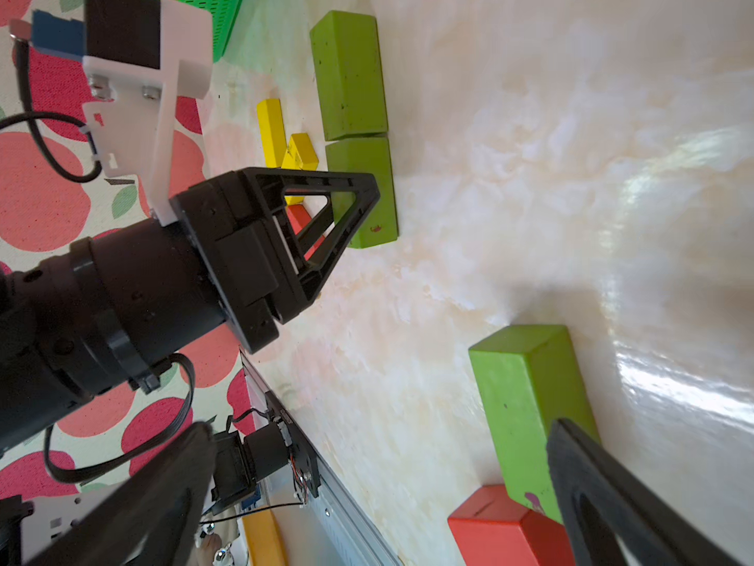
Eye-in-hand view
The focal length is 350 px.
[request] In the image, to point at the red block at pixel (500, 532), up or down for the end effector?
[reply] down
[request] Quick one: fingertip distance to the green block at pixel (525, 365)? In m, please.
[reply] 0.066
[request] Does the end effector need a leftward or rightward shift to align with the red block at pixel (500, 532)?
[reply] right
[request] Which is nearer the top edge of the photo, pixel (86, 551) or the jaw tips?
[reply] the jaw tips
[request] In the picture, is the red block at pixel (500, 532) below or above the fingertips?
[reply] below
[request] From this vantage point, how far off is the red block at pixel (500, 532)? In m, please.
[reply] 0.159
